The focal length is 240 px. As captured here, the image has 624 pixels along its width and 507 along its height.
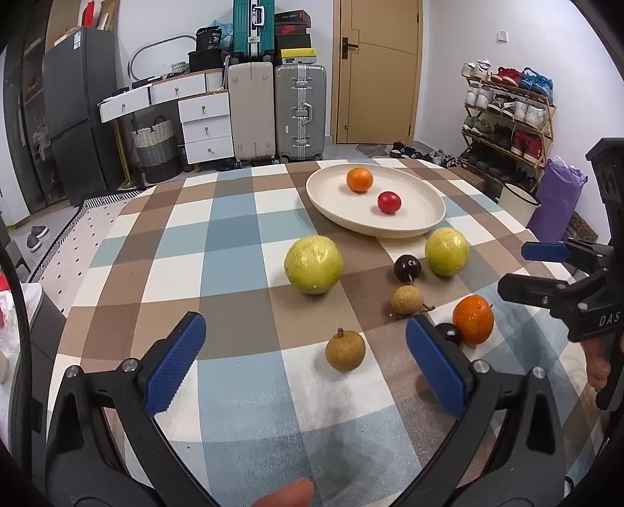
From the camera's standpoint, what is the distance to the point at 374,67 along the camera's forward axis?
5.608 ft

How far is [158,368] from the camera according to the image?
0.201 feet

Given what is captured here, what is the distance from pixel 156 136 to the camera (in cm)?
130.4

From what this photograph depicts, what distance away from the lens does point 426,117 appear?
79.02 inches

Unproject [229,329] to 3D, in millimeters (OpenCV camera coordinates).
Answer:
(-62, 69, 179)

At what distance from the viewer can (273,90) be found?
4.357 feet

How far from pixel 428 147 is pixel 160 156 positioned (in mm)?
2414

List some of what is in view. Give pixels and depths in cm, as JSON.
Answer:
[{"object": "dark plum", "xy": [406, 267], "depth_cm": 21.0}, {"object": "checked counter", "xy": [242, 218], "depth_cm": 30.4}]

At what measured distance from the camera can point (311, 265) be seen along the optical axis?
7.10 inches

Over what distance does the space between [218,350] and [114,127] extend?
6.458ft

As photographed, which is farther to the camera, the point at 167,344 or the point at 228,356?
the point at 228,356

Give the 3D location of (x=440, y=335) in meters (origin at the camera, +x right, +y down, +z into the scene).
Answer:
(0.056, 0.038, 0.083)

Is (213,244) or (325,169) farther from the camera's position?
(325,169)

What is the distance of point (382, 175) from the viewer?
15.23 inches

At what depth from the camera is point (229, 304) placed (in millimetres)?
199

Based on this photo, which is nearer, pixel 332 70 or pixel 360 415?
pixel 360 415

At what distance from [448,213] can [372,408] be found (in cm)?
30.7

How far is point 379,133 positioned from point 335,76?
2.433ft
